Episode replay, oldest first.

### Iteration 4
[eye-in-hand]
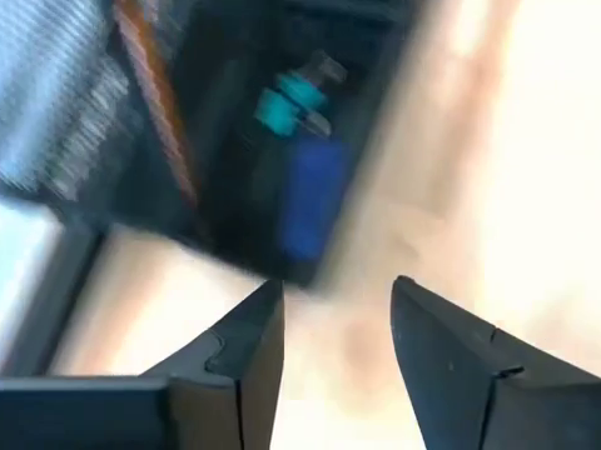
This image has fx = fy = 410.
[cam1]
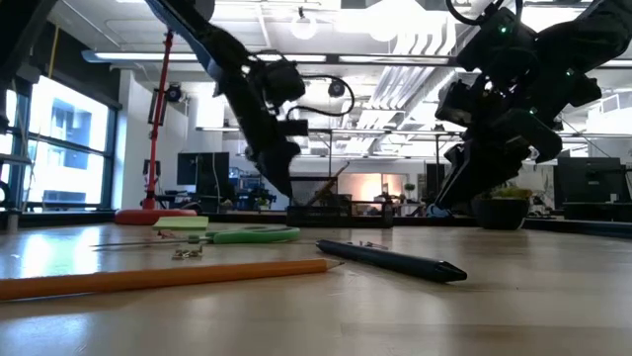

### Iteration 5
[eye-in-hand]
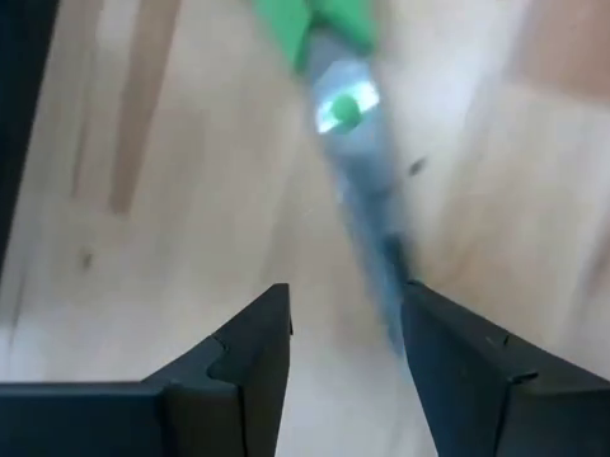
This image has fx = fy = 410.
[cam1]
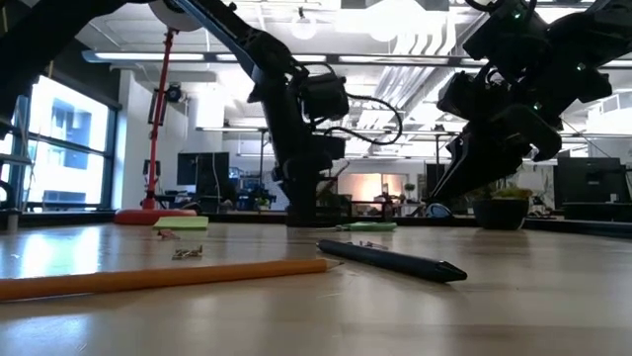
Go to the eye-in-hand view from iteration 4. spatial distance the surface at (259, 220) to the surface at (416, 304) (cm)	9.7
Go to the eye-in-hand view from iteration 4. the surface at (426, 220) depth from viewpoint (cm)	16.3

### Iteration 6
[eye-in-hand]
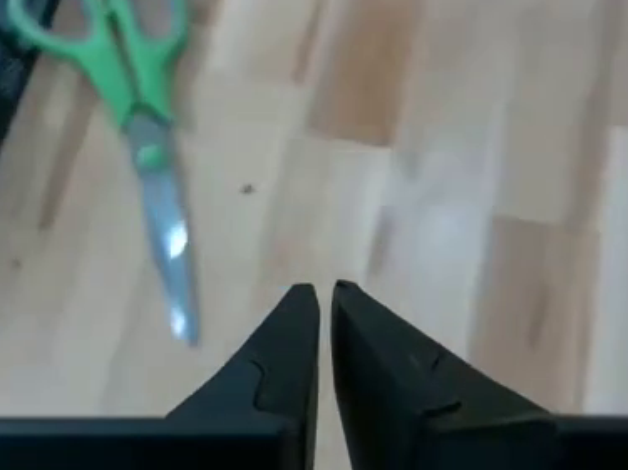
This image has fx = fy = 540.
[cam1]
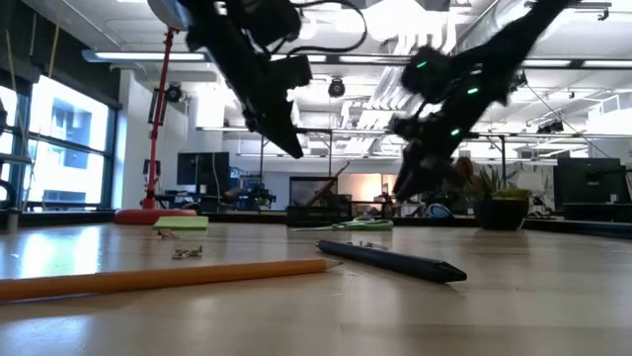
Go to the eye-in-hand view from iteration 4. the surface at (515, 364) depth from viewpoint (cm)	6.1
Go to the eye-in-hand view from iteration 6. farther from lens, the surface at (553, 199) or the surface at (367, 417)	surface at (553, 199)
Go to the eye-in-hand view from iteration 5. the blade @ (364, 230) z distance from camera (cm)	11.8
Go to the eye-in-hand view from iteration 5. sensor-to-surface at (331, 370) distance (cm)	12.1
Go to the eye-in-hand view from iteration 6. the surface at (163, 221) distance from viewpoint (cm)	22.8
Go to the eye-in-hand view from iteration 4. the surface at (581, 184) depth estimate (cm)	15.1
